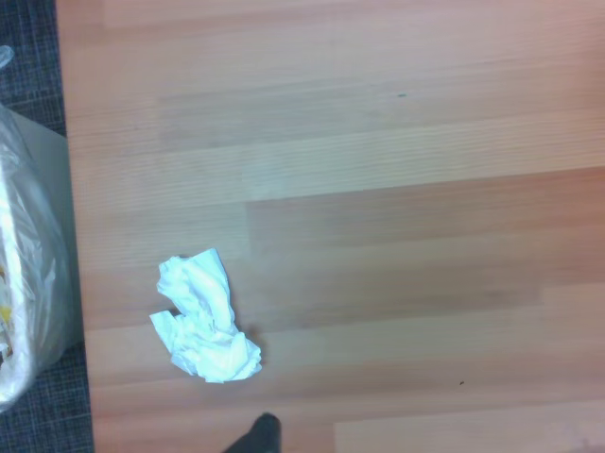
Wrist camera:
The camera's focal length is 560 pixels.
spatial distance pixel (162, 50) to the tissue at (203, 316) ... 22.3 centimetres
